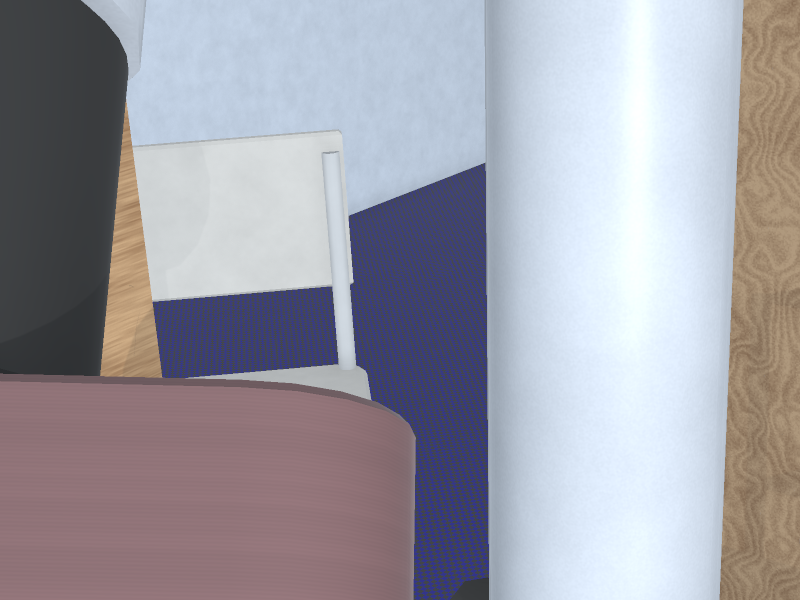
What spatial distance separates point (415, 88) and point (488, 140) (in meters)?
4.578

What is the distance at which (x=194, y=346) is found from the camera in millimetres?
3712

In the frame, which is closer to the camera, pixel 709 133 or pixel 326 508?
pixel 326 508

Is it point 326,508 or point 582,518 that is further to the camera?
point 582,518

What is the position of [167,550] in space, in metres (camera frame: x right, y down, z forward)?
(-0.027, 0.029, 0.167)

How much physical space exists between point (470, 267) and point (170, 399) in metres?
3.999

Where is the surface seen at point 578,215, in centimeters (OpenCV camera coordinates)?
(4.1, -1.9, 32.6)

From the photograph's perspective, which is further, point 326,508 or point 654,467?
point 654,467

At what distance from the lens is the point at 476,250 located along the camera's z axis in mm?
4307

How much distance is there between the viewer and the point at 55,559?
16.6 centimetres

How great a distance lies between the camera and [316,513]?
171mm

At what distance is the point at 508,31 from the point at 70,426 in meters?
0.186

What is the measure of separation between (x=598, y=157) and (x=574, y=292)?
32 mm

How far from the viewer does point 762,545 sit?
1659mm

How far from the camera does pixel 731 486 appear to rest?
1.661 metres

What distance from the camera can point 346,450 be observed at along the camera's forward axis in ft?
0.576

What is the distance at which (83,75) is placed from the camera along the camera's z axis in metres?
0.205

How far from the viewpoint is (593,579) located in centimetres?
35.0

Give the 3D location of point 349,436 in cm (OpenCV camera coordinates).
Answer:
(-0.6, 1.7, 17.7)

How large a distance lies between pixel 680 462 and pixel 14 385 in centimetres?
20.8

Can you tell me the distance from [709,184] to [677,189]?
10 millimetres
